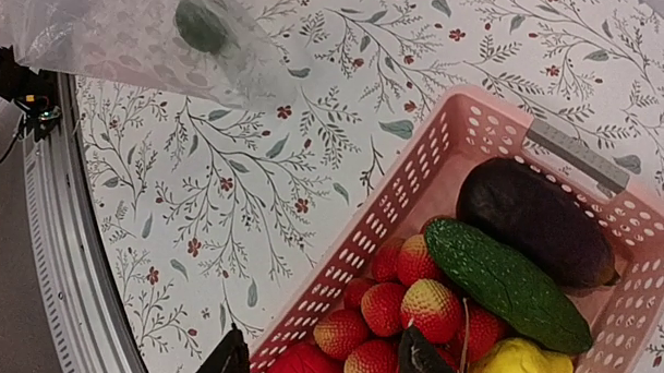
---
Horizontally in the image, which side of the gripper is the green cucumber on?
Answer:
Right
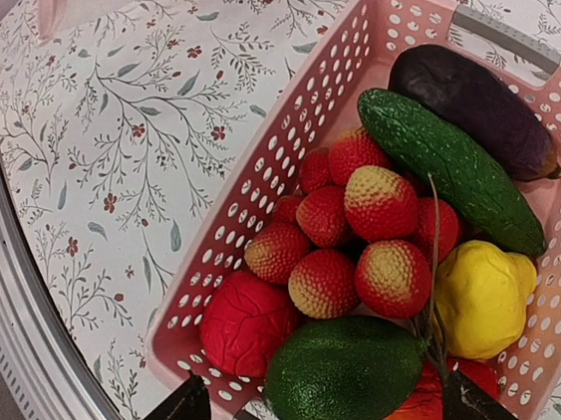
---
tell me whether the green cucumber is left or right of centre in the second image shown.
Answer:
Right
